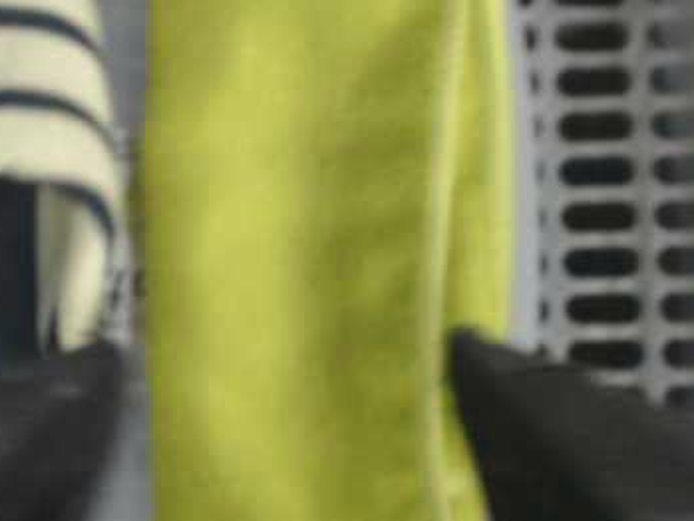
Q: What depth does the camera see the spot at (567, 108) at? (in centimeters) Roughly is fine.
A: ~39 cm
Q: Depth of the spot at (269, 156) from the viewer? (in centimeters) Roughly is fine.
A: ~28 cm
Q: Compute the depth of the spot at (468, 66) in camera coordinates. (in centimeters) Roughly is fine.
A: ~28 cm
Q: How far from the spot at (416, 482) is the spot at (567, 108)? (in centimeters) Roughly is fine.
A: ~17 cm
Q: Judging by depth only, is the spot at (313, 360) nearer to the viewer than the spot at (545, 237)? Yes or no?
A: Yes
